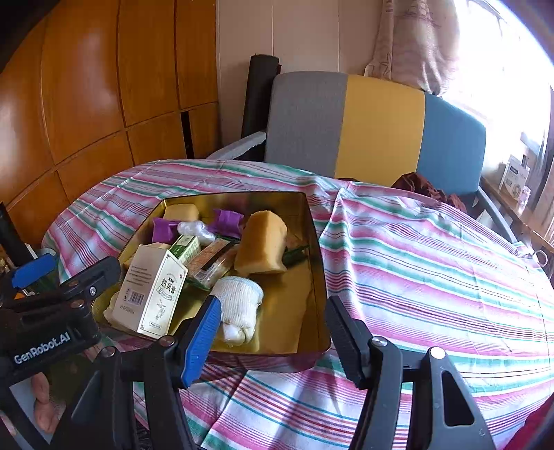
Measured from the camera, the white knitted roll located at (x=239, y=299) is 203 mm away.
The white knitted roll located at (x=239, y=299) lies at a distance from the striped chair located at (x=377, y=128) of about 929 mm.
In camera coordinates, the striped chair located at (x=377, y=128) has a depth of 757 mm.
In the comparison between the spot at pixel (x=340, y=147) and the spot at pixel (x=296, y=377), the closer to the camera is the spot at pixel (x=296, y=377).
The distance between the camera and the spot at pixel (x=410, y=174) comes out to 599 mm.
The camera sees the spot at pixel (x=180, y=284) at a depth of 232 mm.
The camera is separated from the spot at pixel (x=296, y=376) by 187 mm.
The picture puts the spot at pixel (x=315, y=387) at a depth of 174 mm.
